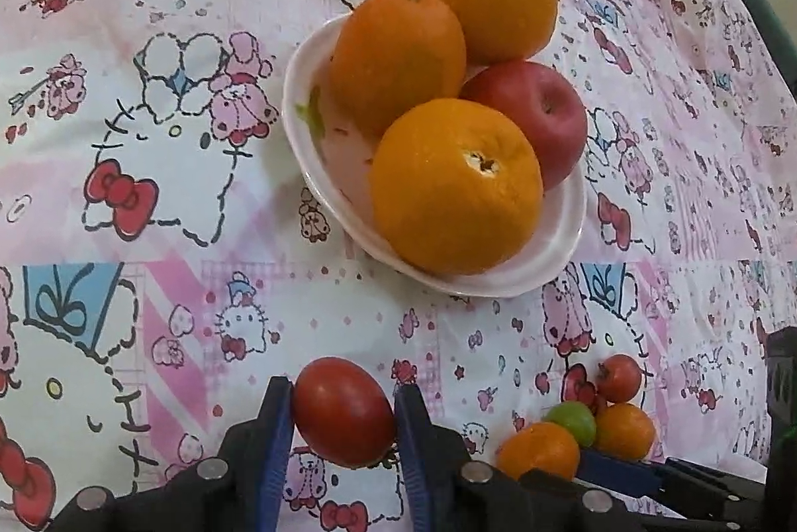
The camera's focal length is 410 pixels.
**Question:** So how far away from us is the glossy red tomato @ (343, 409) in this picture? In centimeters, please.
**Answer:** roughly 10.8cm

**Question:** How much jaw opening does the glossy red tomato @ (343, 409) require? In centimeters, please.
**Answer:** roughly 3.5cm

